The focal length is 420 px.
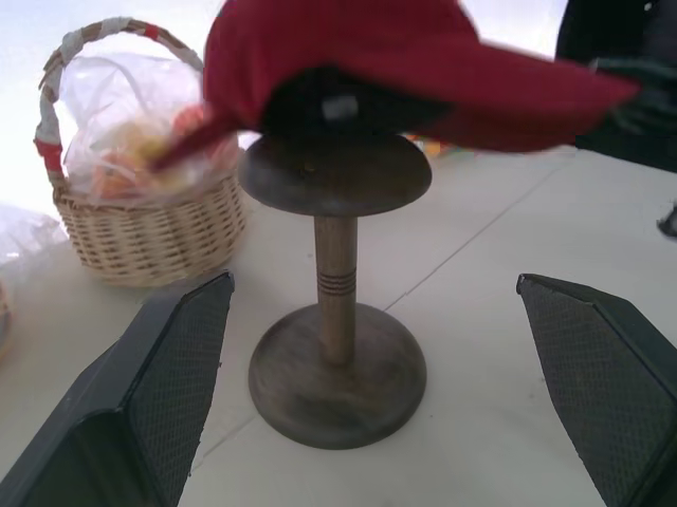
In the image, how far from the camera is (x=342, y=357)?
12.82 inches

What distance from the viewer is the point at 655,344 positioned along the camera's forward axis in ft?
0.21

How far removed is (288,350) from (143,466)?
0.939ft

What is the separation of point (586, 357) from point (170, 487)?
77mm

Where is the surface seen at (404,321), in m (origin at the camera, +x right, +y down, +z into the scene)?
(0.062, 0.061, 0.389)

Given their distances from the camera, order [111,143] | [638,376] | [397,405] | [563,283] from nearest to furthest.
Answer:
1. [638,376]
2. [563,283]
3. [397,405]
4. [111,143]

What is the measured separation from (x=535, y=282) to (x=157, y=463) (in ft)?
0.27

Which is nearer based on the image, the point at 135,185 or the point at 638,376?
the point at 638,376

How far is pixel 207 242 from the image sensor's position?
0.44m

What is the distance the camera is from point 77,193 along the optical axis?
0.40 m

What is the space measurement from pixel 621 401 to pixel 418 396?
261 mm

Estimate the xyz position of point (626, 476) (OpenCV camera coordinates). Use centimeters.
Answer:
(4.6, 3.5, 6.5)

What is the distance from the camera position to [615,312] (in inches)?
2.85

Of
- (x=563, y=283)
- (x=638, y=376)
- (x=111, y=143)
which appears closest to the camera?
(x=638, y=376)

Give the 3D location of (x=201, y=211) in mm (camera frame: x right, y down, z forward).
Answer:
(-139, -46, 422)

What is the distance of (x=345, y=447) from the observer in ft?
0.94

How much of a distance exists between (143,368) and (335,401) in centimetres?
26.7

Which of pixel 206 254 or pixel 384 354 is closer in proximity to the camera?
pixel 384 354

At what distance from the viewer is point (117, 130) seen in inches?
15.77

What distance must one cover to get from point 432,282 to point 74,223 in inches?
14.51

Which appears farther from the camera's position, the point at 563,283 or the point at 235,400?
the point at 235,400

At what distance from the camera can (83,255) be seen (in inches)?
16.94

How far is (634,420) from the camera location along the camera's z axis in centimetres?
6.5
